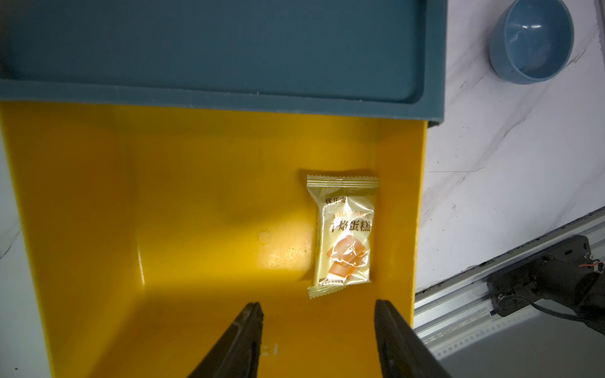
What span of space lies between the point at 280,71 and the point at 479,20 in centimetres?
38.5

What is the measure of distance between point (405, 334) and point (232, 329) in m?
0.060

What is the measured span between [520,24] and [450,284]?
1.232 feet

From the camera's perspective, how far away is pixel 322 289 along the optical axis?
0.190 m

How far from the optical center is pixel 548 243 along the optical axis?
0.366m

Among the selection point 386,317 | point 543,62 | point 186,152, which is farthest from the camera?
point 543,62

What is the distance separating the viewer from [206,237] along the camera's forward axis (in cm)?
18.4

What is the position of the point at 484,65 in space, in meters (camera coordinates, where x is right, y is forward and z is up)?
(0.260, 0.316, 0.174)

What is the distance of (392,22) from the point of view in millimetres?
93

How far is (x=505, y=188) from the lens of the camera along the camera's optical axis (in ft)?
1.135

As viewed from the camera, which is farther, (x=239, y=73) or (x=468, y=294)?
(x=468, y=294)

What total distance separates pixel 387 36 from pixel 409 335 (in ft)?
0.362

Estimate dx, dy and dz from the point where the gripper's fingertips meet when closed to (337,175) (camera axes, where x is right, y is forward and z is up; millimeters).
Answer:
(23, 87, 62)

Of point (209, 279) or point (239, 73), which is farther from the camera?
point (209, 279)

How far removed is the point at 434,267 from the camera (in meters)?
0.343

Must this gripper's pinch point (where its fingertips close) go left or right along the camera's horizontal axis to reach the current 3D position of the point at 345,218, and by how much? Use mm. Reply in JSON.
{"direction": "right", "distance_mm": 28}

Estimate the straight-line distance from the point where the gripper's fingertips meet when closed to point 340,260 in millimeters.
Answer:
83

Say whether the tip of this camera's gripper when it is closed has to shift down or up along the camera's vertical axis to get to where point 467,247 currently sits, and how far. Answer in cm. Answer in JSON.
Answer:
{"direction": "down", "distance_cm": 3.9}

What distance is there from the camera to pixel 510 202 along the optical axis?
350mm

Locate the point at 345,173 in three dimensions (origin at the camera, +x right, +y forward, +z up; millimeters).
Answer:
(31, 184, 13)

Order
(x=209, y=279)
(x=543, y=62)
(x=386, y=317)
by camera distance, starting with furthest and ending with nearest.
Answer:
(x=543, y=62)
(x=209, y=279)
(x=386, y=317)

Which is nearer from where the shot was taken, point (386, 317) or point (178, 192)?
point (386, 317)

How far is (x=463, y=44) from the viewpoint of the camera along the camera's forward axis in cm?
30.8

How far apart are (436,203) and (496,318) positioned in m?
0.232

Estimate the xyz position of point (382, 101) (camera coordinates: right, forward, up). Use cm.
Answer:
(3.2, 9.4, 3.7)

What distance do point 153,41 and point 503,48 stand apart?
15.04 inches

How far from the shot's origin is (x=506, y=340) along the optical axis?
14.76 inches
